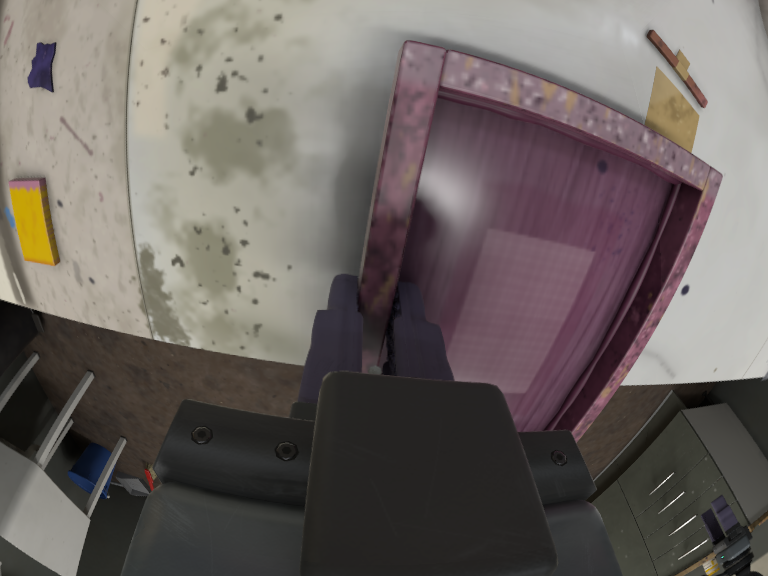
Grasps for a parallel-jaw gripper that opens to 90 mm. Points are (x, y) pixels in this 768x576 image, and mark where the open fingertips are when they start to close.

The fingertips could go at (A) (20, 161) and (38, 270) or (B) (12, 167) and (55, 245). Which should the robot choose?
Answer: A

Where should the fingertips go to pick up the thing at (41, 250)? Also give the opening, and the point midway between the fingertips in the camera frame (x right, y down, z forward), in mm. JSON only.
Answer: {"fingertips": [[12, 218], [61, 222]], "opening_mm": 61, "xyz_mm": [-233, -45, 150]}

